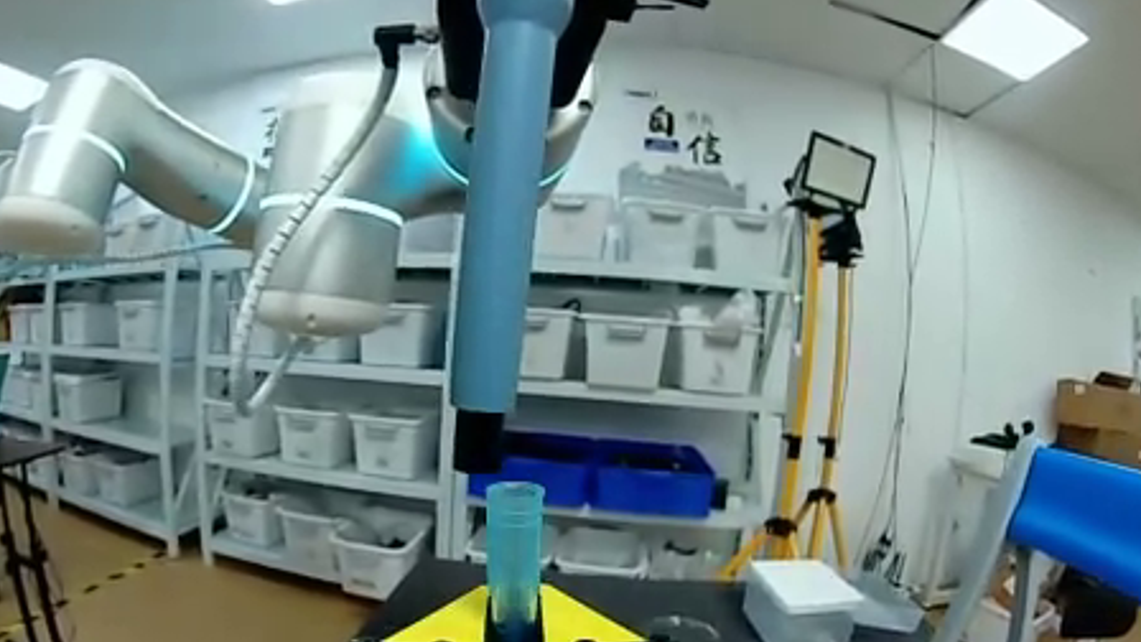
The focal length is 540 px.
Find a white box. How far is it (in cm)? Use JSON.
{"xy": [396, 444], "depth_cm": 195.5}
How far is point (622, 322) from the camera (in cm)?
168.2
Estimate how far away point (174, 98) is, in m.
2.593
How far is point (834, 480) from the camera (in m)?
2.205
